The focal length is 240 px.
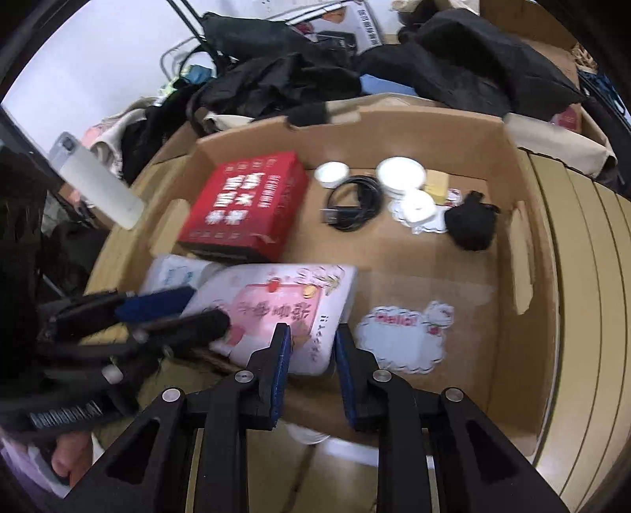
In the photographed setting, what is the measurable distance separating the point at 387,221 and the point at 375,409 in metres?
0.150

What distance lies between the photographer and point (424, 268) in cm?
15.9

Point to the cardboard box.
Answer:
(525, 253)

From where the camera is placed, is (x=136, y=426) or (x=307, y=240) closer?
(x=136, y=426)

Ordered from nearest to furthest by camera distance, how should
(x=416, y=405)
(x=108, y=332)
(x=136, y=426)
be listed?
(x=136, y=426), (x=416, y=405), (x=108, y=332)

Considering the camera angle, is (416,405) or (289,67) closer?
(416,405)

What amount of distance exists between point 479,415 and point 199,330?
122mm

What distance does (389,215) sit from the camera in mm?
185

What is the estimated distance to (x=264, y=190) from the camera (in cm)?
19.3

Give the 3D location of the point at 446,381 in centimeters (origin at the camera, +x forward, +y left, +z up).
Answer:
(12.3, -8.5, -7.1)

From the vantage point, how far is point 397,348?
0.467ft

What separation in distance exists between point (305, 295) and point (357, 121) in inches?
5.68

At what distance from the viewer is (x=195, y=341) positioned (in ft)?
0.352

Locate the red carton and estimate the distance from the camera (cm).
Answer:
[245,205], 19.7 cm

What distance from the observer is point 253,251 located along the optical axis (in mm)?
173

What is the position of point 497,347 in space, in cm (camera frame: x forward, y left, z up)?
(11.8, -12.2, -5.2)

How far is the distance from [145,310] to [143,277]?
0.092 m

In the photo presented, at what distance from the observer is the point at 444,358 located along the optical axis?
0.129 metres

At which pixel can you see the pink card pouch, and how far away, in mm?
(284,312), 134 mm

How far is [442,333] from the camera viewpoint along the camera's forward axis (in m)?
0.136
